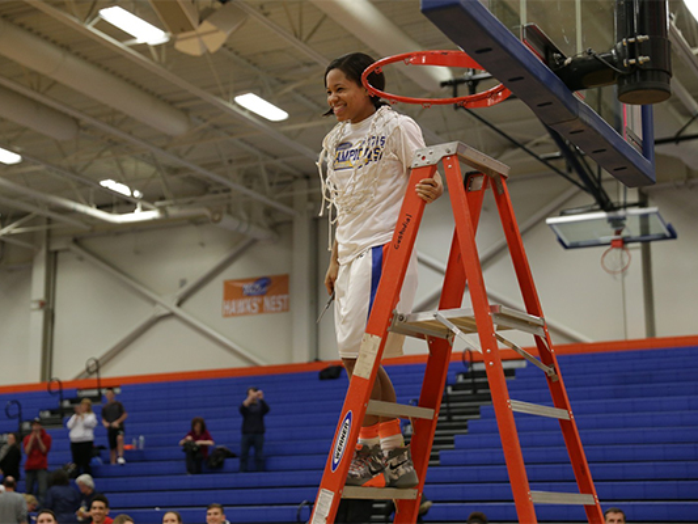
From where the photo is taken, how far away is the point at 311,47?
14557 mm

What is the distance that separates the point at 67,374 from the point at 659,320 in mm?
14820

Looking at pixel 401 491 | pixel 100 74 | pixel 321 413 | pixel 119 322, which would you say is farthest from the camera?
pixel 119 322

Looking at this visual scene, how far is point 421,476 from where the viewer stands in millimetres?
3462

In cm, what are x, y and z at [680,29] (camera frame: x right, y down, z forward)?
(436, -306, 1204)

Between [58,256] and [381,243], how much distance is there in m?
23.1

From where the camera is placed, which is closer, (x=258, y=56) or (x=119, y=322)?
(x=258, y=56)

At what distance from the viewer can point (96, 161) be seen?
2056 centimetres

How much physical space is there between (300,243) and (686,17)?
1180cm

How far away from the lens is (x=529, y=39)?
3.02 m

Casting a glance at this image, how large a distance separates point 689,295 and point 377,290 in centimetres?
1645

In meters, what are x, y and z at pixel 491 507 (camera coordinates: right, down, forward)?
(1.79, 3.09, 11.47)

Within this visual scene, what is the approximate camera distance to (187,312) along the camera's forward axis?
22926mm

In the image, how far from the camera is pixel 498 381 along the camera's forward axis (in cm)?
298

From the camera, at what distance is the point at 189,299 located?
908 inches

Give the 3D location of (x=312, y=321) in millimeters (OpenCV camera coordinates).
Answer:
(-865, 1405, 21476)

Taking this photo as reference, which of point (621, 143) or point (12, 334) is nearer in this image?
point (621, 143)

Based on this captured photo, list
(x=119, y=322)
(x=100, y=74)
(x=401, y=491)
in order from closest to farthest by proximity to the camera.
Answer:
(x=401, y=491) < (x=100, y=74) < (x=119, y=322)

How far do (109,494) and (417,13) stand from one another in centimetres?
910

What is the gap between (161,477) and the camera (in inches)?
588

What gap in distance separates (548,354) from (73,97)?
15.3 m

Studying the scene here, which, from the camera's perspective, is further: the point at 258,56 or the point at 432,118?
the point at 432,118

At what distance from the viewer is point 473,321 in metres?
3.28
